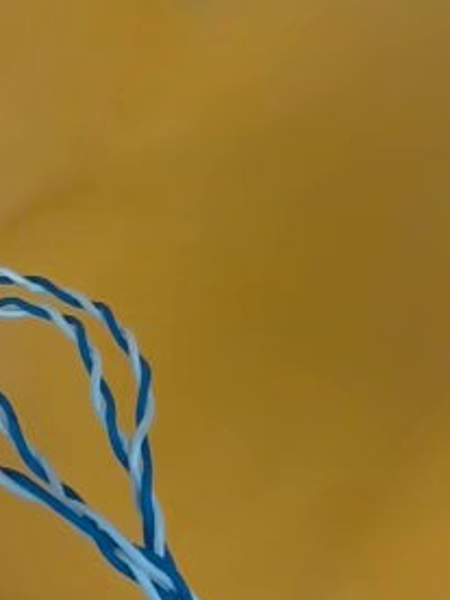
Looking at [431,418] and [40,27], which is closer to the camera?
[40,27]

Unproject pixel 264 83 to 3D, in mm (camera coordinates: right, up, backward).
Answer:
(6, 35, -142)

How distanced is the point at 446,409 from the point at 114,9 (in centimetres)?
9.3

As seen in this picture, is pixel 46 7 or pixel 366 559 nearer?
pixel 46 7

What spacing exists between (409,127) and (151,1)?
0.155ft

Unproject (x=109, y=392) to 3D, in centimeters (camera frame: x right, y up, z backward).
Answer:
(-2.1, -1.7, -15.5)

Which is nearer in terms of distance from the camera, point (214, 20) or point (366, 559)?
point (214, 20)

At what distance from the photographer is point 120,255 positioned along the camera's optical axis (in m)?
0.148

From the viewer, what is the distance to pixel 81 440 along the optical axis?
6.20 inches

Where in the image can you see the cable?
(33, 416)

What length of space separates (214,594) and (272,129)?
9.2 centimetres

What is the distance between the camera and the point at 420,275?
15.4 cm

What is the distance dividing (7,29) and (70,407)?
0.066 metres

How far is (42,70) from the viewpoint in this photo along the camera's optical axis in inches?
5.45

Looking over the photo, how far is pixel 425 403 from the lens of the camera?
161 millimetres

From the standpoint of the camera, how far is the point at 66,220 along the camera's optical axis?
146 mm

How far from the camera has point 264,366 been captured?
0.513ft

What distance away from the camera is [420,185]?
0.149 m
